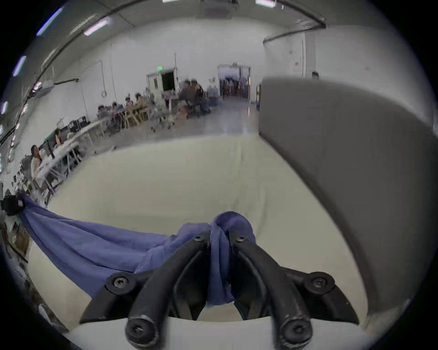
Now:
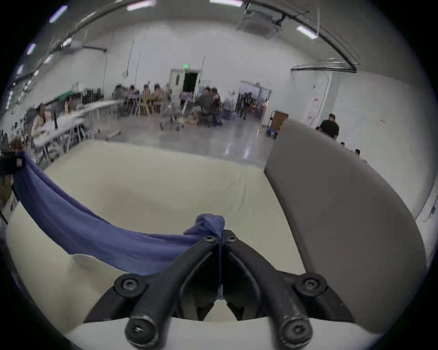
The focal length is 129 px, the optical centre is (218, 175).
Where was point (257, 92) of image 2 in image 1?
[237, 73]
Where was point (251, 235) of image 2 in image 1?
[258, 189]
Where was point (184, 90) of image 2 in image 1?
[165, 90]
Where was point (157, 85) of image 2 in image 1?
[137, 94]
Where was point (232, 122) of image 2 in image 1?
[220, 107]
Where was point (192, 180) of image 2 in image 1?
[189, 157]
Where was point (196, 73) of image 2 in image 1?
[171, 72]
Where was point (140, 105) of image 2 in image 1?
[128, 117]
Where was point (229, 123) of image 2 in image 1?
[218, 109]
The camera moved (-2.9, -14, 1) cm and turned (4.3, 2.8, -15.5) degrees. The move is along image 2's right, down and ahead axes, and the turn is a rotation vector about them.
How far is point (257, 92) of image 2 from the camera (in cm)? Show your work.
Match in image 1: (237, 73)
Lens distortion: too large to triangulate
Depth ≈ 559.6 cm
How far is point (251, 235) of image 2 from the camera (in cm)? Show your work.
Match in image 1: (258, 189)
Lens distortion: too large to triangulate
Depth ≈ 55.7 cm
